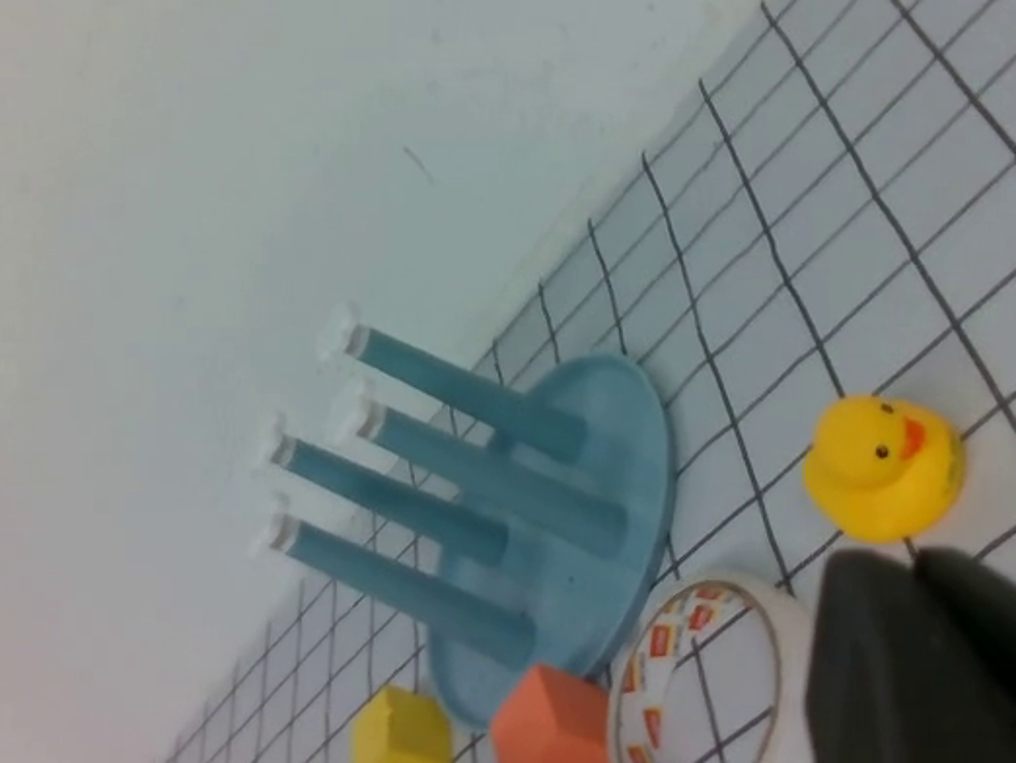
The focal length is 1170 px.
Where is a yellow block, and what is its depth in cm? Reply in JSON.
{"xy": [399, 725], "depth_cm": 50.3}
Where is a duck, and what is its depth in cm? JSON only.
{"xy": [884, 462], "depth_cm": 33.3}
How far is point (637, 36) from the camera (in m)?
0.556
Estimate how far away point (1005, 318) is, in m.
0.354
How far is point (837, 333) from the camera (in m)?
0.411
